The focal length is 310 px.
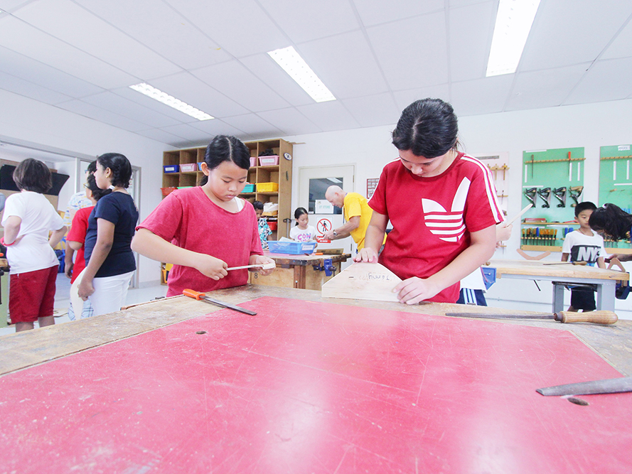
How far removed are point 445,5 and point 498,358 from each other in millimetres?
2572

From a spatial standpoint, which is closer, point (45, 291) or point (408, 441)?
point (408, 441)

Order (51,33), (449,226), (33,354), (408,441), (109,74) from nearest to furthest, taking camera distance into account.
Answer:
(408,441) → (33,354) → (449,226) → (51,33) → (109,74)

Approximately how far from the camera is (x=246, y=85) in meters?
3.47

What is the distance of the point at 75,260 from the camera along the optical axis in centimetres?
186

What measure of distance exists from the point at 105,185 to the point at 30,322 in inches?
38.8

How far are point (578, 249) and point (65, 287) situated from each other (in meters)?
6.97

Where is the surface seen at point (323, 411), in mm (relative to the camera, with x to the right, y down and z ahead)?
(9, 223, 397)

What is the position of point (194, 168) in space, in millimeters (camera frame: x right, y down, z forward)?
(-2142, -1213, 5402)

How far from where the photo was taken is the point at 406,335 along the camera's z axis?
2.31ft

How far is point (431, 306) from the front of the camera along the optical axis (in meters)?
0.98

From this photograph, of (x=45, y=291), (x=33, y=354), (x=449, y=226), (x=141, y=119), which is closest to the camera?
(x=33, y=354)

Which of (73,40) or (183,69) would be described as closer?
(73,40)

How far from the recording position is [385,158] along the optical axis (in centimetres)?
469

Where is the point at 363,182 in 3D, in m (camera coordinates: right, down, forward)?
(0.73, -0.83, 4.82)

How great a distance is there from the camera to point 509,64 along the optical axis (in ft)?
10.0

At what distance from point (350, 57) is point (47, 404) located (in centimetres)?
324

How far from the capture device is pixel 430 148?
0.92 m

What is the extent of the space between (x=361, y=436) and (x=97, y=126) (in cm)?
577

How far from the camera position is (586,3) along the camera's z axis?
7.33 ft

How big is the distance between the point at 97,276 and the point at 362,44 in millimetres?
2698

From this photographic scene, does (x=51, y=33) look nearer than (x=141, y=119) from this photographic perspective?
Yes

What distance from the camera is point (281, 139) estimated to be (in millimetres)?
4964
